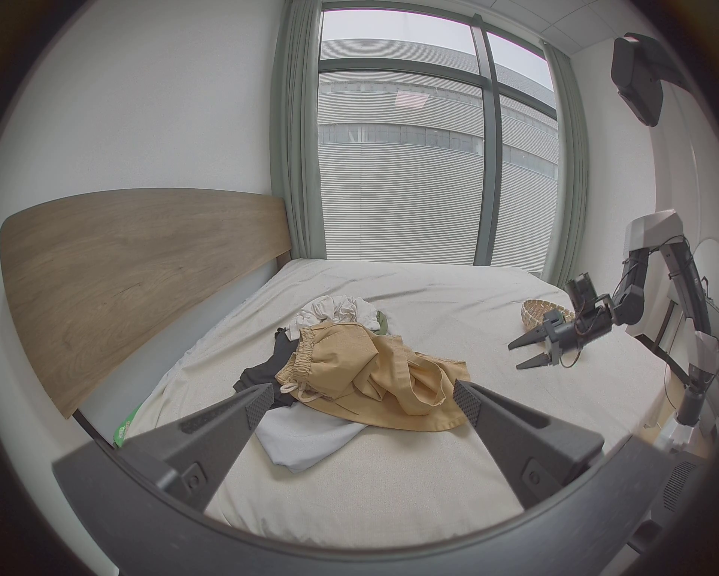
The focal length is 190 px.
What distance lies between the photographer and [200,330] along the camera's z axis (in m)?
0.550

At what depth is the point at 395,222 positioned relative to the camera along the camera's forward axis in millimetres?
1465

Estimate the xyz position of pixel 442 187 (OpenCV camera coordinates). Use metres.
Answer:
(0.660, -0.796, 1.364)

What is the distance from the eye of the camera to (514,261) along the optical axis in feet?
4.795

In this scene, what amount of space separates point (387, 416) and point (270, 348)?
36.8 centimetres

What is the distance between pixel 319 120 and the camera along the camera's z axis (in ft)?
3.882

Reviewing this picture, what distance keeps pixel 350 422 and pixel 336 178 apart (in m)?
1.501

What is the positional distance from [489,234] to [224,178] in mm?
1825

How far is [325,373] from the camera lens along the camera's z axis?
31.6 cm

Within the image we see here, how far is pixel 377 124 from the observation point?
119.3 centimetres

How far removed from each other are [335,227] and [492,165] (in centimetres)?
137.4

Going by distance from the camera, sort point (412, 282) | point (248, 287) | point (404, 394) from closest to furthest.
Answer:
point (404, 394)
point (248, 287)
point (412, 282)

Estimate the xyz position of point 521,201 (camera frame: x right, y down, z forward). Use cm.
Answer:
(138.2, -73.8, 126.9)

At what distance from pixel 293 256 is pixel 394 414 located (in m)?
1.345

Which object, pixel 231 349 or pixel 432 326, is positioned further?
pixel 432 326

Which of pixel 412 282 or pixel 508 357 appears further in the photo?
pixel 412 282

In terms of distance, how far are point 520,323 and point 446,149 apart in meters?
1.374

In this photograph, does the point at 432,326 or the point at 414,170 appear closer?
the point at 432,326

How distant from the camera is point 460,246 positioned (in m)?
1.531

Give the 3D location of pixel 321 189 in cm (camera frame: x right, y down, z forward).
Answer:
(-28.1, -75.4, 137.6)

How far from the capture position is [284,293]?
868 mm

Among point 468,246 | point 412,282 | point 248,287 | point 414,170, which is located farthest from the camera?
point 468,246

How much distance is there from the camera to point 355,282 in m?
1.016
